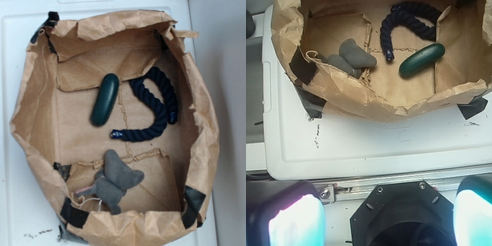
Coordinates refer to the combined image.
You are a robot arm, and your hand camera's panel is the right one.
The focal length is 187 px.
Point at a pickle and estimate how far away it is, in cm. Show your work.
Pixel: (422, 59)
Edge pixels: (398, 73), (443, 46)
Size in pixels = sqrt((443 - 398)^2 + (73 - 46)^2) = 52 px
Actual size: about 7.4 cm
Distance = focal length * actual size / size in pixels = 187 * 7.4 / 52 = 26.6 cm
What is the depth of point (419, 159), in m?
0.278
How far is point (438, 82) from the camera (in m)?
0.277
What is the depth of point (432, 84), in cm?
28.7
